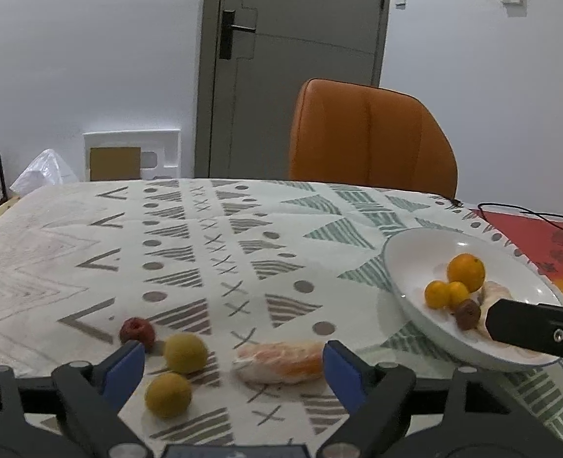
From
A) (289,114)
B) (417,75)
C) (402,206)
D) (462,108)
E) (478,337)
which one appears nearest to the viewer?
(478,337)

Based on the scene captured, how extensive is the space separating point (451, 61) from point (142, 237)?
1.346 m

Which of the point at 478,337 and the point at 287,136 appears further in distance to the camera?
the point at 287,136

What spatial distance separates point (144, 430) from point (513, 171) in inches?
46.93

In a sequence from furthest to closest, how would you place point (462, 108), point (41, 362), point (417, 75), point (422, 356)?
point (417, 75) > point (462, 108) > point (422, 356) > point (41, 362)

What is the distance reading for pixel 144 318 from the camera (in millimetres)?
241

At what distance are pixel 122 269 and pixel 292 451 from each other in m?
0.272

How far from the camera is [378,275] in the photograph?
34.3cm

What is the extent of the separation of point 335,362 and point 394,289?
158mm

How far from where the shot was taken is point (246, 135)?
168.7cm

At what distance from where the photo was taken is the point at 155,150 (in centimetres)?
158.6

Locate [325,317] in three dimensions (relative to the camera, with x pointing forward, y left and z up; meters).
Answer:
(0.282, -0.036, -0.069)

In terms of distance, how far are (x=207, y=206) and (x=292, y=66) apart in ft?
4.540

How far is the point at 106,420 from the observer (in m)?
0.061

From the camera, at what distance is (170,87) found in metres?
1.499

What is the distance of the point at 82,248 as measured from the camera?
317mm

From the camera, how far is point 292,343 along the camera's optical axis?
0.236 m

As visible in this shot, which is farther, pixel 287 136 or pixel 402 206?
pixel 287 136

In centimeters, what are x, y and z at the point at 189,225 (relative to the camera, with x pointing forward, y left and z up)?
(38.5, 9.9, 0.5)

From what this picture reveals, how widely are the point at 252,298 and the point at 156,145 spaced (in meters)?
1.476

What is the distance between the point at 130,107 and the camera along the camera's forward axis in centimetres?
148.7

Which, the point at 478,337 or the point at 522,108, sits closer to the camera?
the point at 478,337

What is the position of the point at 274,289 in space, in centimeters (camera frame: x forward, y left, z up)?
(29.5, 0.5, -4.9)
